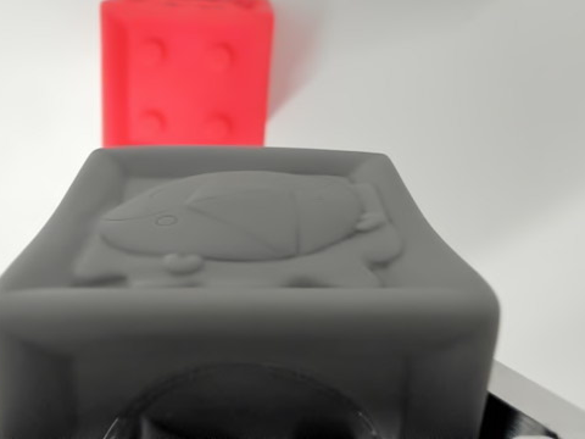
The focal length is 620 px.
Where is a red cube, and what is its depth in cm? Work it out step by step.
Location: (185, 60)
Edges: (103, 68), (269, 67)
Span in pixels = sqrt((269 - 103)**2 + (68 - 67)**2) = 166 px
Actual span ~ 5.2 cm
Distance = focal length * actual span / span in pixels = 620 * 5.2 / 166 = 19.4 cm
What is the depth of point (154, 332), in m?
0.07
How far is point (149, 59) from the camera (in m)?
0.20
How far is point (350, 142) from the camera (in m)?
0.26
